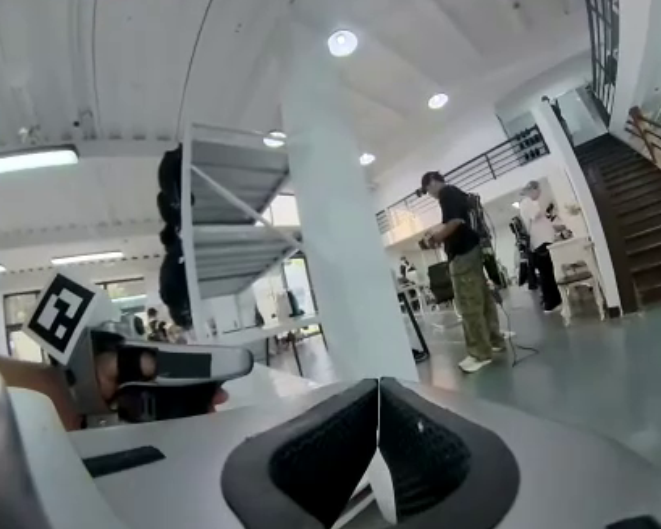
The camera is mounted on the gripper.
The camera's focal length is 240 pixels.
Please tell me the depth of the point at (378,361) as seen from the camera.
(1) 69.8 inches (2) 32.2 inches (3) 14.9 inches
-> 2
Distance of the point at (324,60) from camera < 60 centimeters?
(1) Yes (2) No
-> 2
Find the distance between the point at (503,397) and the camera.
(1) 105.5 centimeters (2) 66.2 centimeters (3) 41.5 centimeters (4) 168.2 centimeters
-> 1
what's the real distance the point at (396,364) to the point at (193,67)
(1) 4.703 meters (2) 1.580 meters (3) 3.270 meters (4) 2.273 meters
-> 4
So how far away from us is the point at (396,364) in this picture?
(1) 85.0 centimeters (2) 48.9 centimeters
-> 1
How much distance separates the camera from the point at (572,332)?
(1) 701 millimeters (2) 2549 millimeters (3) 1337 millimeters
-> 3
